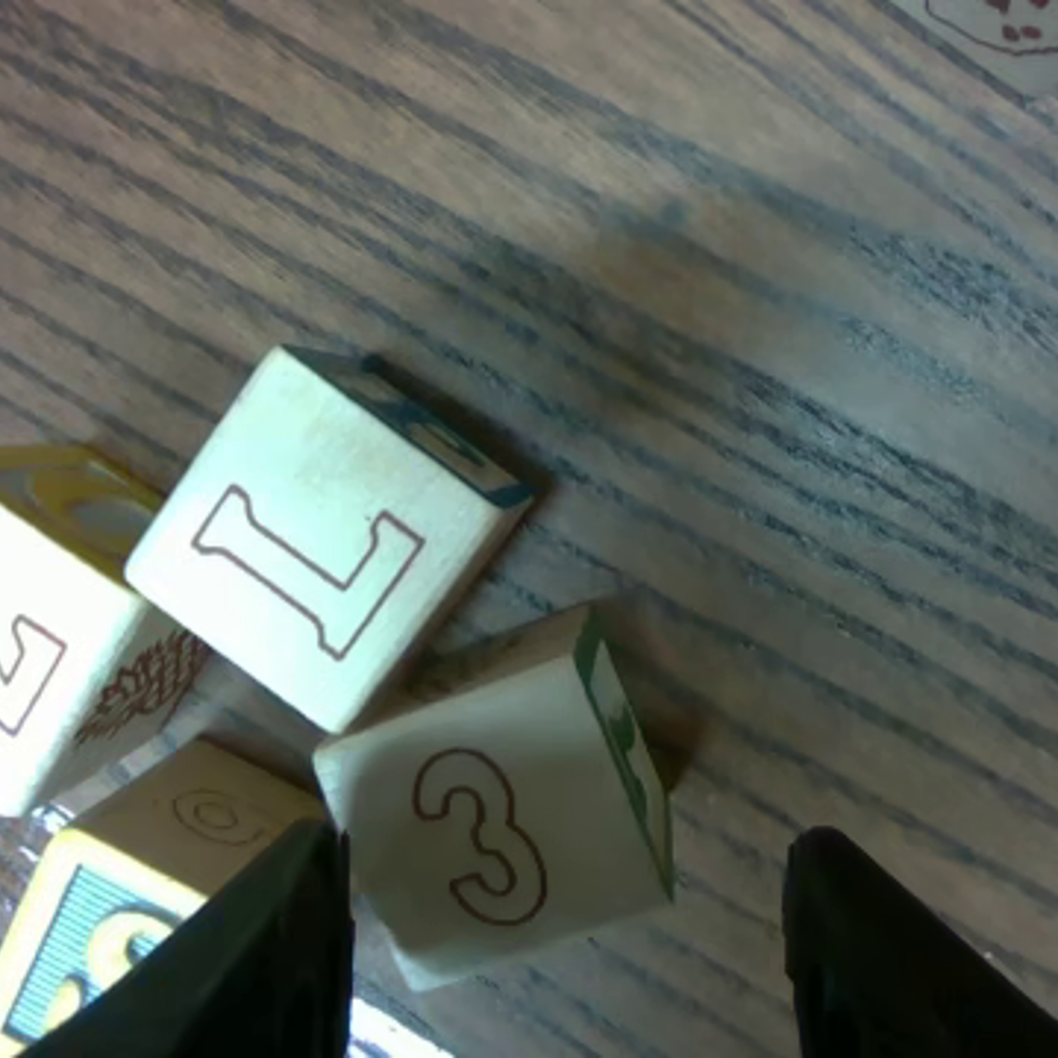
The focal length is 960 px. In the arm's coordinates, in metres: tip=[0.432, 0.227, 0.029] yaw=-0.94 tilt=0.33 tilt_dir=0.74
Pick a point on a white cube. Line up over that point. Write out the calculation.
White cube: pixel (342, 512)
Spot straight below the gripper: (591, 857)
Gap right in the image ≈ -0.026 m
Gap up in the image ≈ 0.036 m
Image right, in the arm's axes = (cos(yaw), sin(yaw)) = (cos(-0.94), sin(-0.94)) = (0.590, -0.808)
Image up, in the arm's axes = (-sin(yaw), cos(yaw)) = (0.808, 0.590)
Move = gap right × image right + gap up × image up = -0.026 × (0.590, -0.808) + 0.036 × (0.808, 0.590) = (0.014, 0.042) m
Goal = tip + move = (0.432, 0.227) + (0.014, 0.042) = (0.446, 0.269) m
Length of the move = √(0.014² + 0.042²) = 0.044 m
Lined up before moving (within 0.02 m)? 0.044 ≥ 0.02, so no
